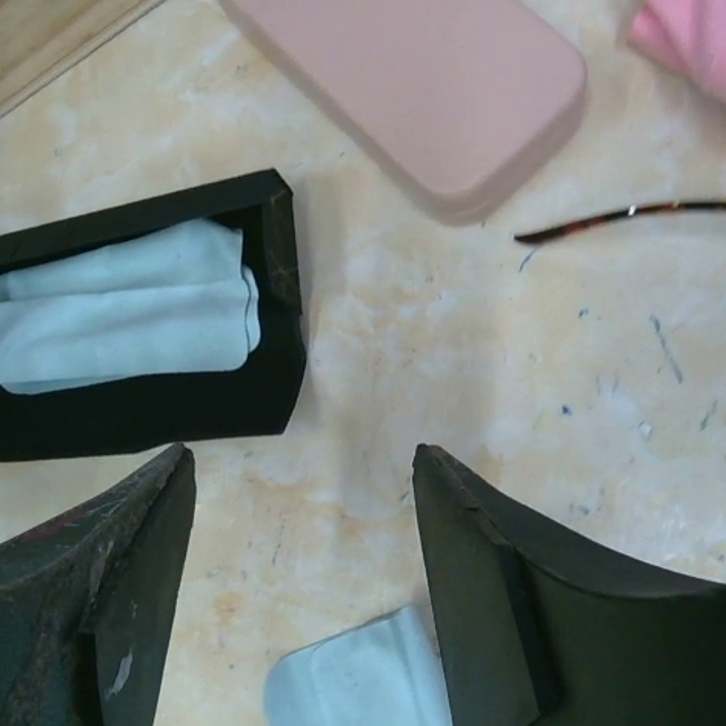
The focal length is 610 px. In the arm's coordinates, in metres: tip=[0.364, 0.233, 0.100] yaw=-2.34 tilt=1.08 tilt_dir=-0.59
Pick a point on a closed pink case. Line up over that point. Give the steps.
Closed pink case: at (423, 85)
Spot straight below the gripper: (379, 466)
Offset right in the image: about 0.025 m
Offset up in the image: about 0.133 m
Image right, in the arm's axes = (cos(yaw), sin(yaw)) = (cos(-2.34), sin(-2.34)) = (-0.696, -0.718)
Image up, in the arm's axes = (-sin(yaw), cos(yaw)) = (0.718, -0.696)
Move = offset right * image right + offset up * image up = 0.025 * (-0.696, -0.718) + 0.133 * (0.718, -0.696) = (0.078, -0.111) m
New position = tip + move = (0.364, 0.233) + (0.078, -0.111) = (0.442, 0.122) m
Distance to move = sqrt(0.078^2 + (-0.111)^2) = 0.136 m
Already lined up (within 0.02 m)? 0.136 >= 0.02, so no
